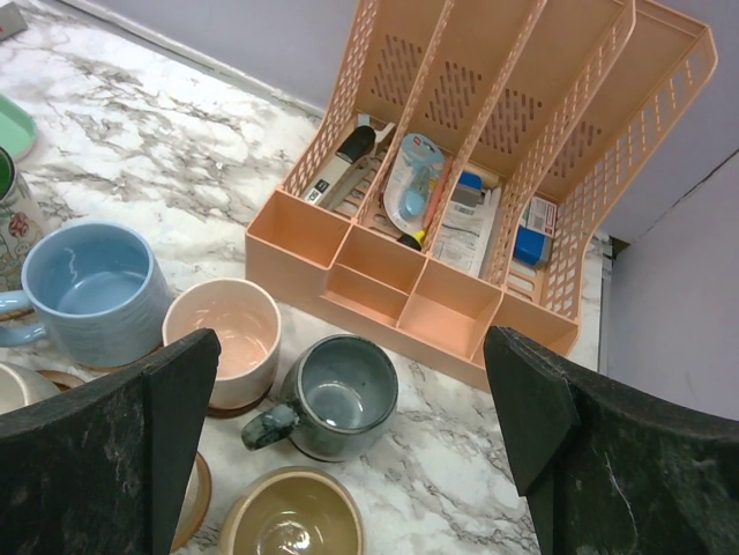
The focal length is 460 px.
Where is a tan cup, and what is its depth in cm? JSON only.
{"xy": [234, 306], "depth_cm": 39.7}
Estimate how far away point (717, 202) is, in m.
0.525
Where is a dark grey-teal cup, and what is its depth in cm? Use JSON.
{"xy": [335, 411], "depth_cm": 41.9}
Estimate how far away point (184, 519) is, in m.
0.341
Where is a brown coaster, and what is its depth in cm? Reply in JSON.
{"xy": [196, 519], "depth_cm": 35.2}
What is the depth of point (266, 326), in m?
0.397
